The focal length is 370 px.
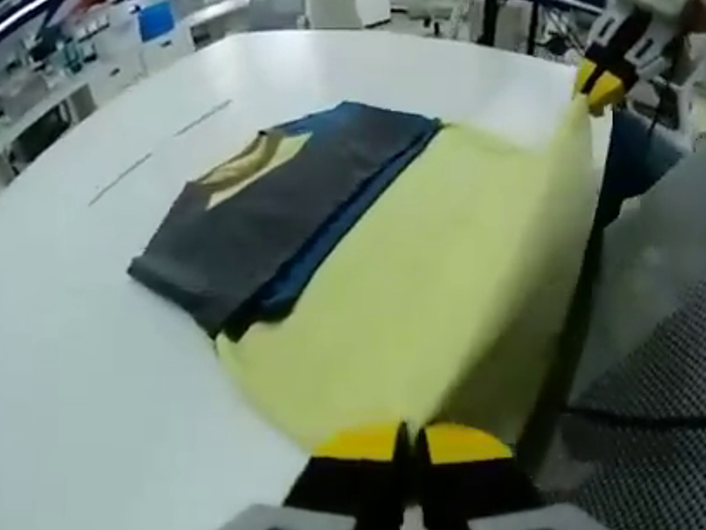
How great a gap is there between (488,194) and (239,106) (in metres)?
0.440

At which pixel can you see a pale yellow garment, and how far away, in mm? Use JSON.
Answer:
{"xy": [409, 295], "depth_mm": 255}

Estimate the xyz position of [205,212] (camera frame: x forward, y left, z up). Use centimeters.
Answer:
(35.3, 15.3, 5.4)

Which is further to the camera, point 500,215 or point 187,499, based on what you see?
point 500,215

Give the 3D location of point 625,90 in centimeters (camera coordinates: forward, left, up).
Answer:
(23.6, -23.9, 16.2)

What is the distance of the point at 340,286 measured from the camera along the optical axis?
0.882ft

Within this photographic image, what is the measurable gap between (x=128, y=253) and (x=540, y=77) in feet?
2.189

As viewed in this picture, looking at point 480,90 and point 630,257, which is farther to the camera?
point 480,90

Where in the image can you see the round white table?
(28, 364)

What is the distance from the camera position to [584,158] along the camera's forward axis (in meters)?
0.225

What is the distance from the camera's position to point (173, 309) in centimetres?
28.2

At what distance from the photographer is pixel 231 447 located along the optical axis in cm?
20.1

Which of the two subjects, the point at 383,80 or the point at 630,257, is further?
the point at 383,80

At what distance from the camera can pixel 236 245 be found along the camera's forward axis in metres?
0.309

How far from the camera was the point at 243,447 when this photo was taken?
20.1cm

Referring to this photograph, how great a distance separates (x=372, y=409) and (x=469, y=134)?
1.064 ft

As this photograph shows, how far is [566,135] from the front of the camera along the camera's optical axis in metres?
0.236

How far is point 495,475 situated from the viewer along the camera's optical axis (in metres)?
0.073

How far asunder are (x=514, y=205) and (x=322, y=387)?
0.223 metres
